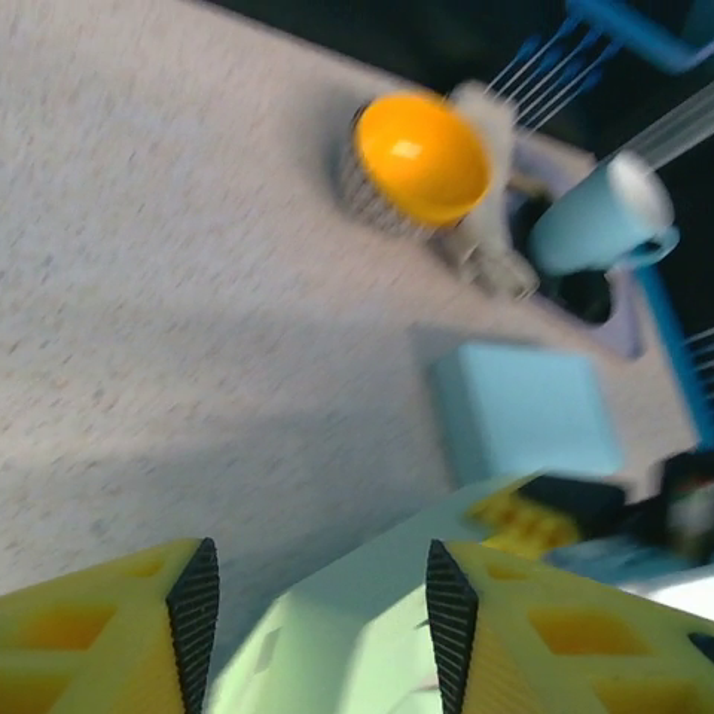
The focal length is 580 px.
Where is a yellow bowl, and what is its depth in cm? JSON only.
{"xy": [423, 155], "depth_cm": 46.8}
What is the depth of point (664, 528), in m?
0.196
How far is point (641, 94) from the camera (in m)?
0.687
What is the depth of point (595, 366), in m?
0.589
